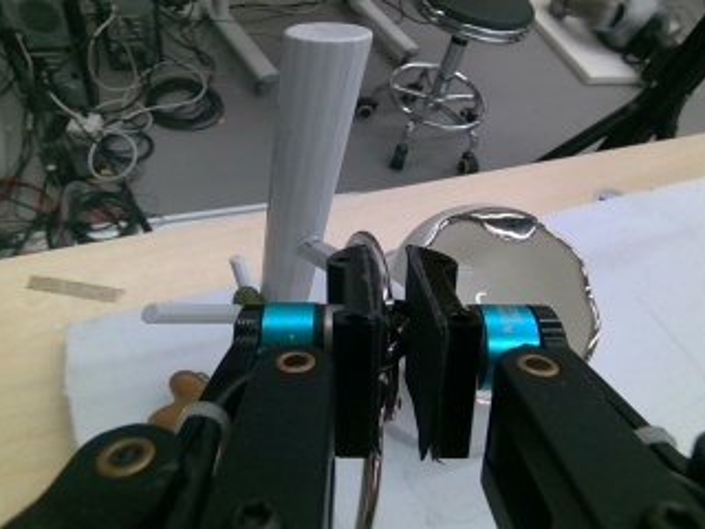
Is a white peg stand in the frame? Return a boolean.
true
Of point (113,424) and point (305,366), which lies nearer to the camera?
point (305,366)
